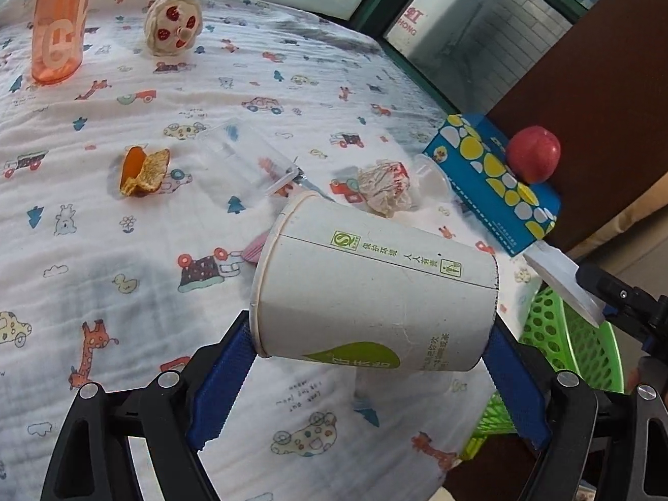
How wide does the hand have to open to take the paper cup @ column 356, row 288 (centimetres)?
5.7
depth of the red apple @ column 534, row 150
Measure in centimetres.
37.9
Find the distance between the paper cup @ column 356, row 288 and the camera. Measure in centimetres.
10.3
